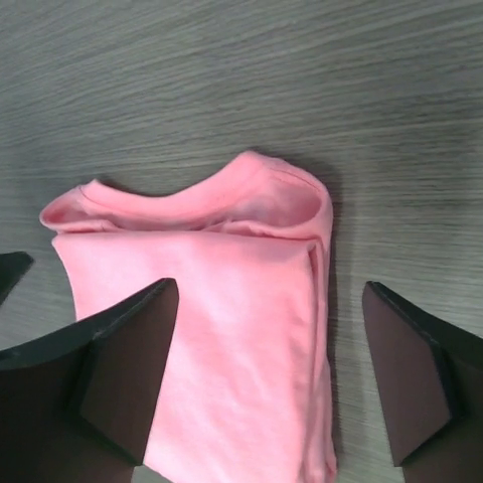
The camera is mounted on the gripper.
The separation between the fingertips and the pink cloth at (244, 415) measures 0.11 m.
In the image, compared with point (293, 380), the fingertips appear higher.
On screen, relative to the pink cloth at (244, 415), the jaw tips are higher.
